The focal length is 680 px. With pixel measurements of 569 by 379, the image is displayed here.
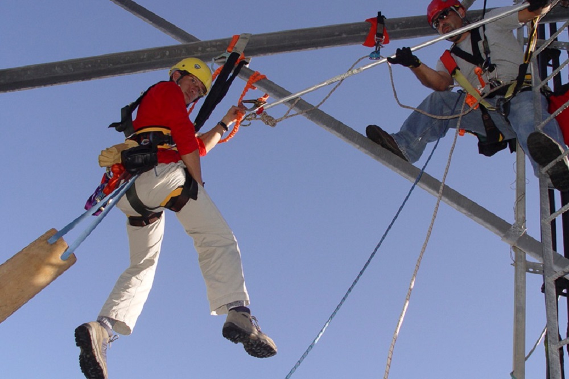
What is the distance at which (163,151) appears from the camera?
4648 mm

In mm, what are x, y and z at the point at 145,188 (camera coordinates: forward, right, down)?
(4508, -920, -6)

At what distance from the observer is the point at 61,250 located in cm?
386

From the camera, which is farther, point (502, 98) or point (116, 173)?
point (502, 98)

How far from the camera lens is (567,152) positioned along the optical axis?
4660 mm

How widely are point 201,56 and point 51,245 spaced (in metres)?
2.33

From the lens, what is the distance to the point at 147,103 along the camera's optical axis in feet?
15.7

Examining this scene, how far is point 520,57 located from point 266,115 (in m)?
2.23

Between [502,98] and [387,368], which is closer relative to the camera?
[387,368]

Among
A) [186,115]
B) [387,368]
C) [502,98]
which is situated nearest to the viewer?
[387,368]

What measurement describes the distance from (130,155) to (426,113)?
108 inches

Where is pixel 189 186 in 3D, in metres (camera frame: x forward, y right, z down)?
(4.51, -0.63, -0.02)

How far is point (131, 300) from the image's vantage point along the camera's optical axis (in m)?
4.49

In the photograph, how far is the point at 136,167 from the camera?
4402mm

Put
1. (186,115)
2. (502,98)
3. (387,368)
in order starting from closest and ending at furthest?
(387,368), (186,115), (502,98)

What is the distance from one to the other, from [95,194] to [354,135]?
2.24 metres

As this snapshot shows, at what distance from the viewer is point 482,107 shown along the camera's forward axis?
19.9ft

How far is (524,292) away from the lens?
502 cm

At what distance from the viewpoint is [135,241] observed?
4.73 meters

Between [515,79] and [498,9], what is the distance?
64 centimetres

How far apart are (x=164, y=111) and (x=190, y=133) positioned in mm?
245

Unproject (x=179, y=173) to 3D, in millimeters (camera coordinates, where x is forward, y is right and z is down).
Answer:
(4535, -699, -108)

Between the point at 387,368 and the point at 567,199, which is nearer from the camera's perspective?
the point at 387,368
